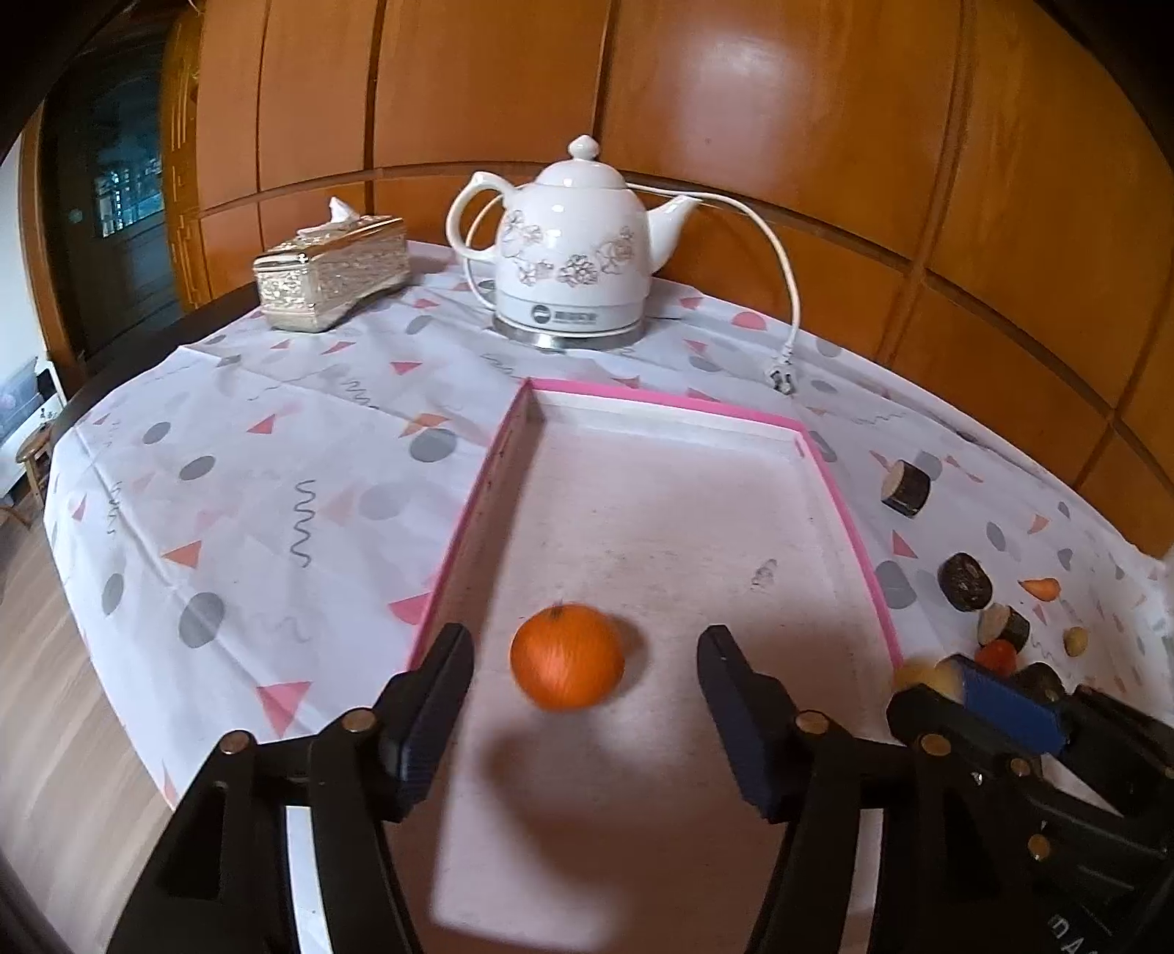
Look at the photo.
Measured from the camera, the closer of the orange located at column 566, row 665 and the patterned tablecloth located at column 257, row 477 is the orange.
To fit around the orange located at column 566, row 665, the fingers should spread 4.0 centimetres.
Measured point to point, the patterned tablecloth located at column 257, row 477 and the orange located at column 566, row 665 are 23.4 centimetres apart.
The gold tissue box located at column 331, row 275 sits 37.7 centimetres from the camera.
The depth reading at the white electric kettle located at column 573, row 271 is 33.5 centimetres.
